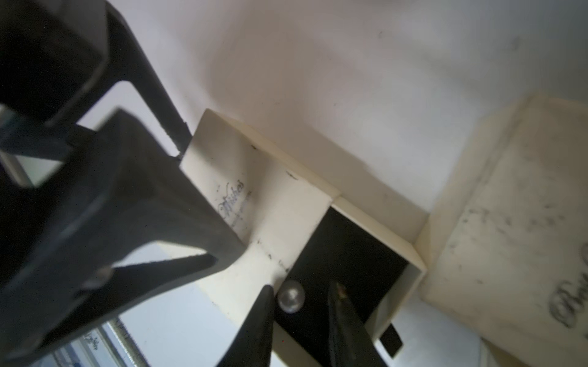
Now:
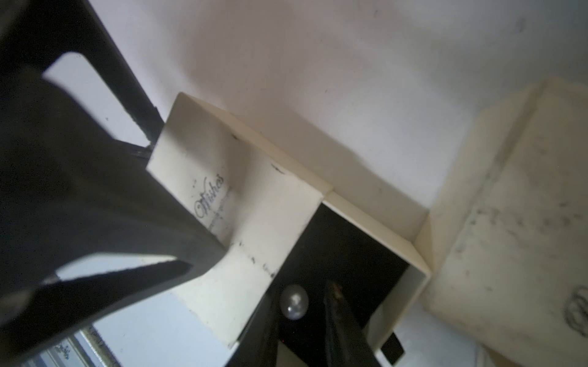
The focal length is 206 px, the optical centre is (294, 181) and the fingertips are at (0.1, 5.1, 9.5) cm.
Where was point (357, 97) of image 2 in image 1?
[364, 110]
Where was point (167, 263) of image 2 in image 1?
[196, 257]
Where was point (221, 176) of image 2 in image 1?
[241, 181]
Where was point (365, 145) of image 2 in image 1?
[372, 154]
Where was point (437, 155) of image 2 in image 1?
[438, 162]
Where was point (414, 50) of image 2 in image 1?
[416, 65]
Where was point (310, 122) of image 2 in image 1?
[321, 133]
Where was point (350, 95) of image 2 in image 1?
[357, 108]
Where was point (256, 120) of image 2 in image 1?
[271, 132]
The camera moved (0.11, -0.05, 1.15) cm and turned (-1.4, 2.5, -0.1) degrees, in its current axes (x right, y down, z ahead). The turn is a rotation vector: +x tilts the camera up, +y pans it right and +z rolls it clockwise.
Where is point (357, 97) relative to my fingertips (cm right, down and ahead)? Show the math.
In image 1: (364, 110)
Lens distortion: small
With the camera's turn undone = (364, 110) rotated by (1.4, -2.5, 0.1) degrees = (355, 105)
Disparity in y = 105 - 97 = 8 px, too small to triangulate
Estimated depth: about 10.2 cm
Right of the camera: about 3.1 cm
Down from the camera: about -3.9 cm
From the fingertips = (right, down, depth) - fingertips = (3.1, -3.9, 10.2) - (0.1, 5.1, 9.5) = (3.0, -9.0, 0.7) cm
Between the fingers? no
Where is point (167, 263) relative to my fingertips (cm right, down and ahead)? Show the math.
In image 1: (196, 257)
Lens distortion: small
With the camera's turn undone = (196, 257) rotated by (1.4, -2.5, 0.1) degrees = (186, 253)
Disparity in x = 186 - 167 = 19 px
Pixels from centre = 186 - 294 = -108 px
Depth = (focal length * move right - pixels from centre * move ahead) / disparity = (206 * 0.11 - (-108) * 1.15) / 19 = (22.66 - (-124.2)) / 19 = 146.86 / 19 = 7.7 cm
Right of the camera: about -4.8 cm
Down from the camera: about 2.9 cm
From the fingertips = (right, down, depth) - fingertips = (-4.8, 2.9, 7.7) - (0.1, 5.1, 9.5) = (-4.9, -2.2, -1.8) cm
Between the fingers? no
